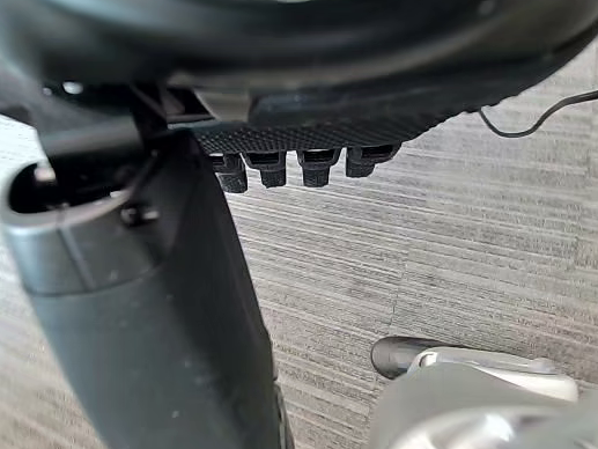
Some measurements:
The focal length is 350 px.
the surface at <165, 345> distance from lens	0.052 metres.
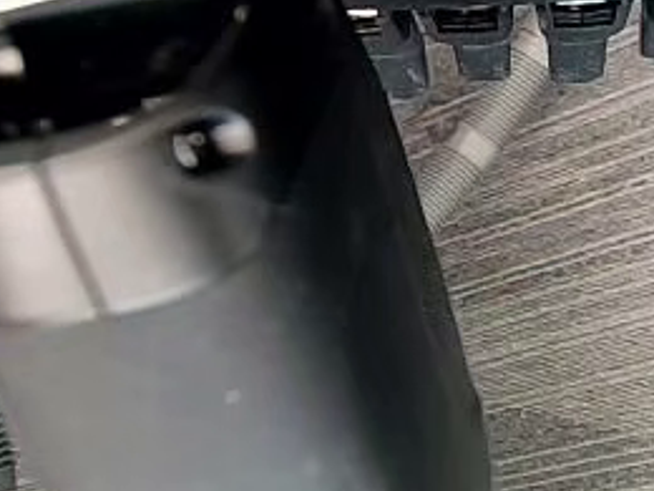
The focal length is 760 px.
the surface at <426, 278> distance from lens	0.074 metres.
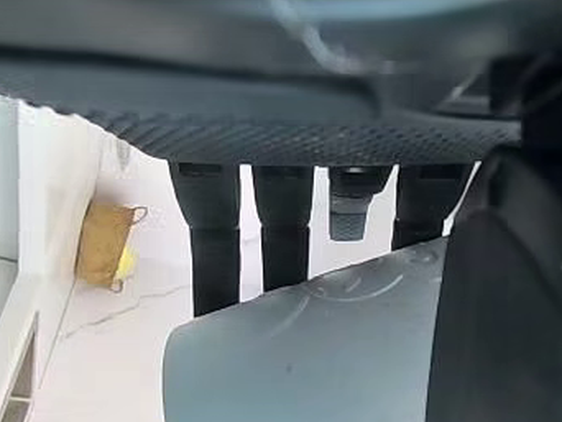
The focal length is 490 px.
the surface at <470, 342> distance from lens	0.058 metres.
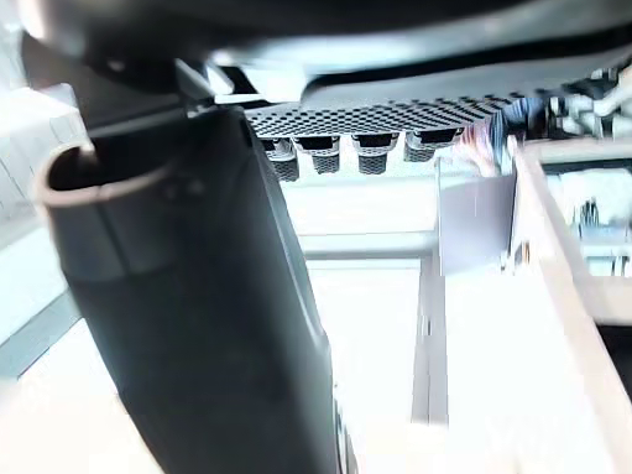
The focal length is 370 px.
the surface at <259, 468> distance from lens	0.070 metres.
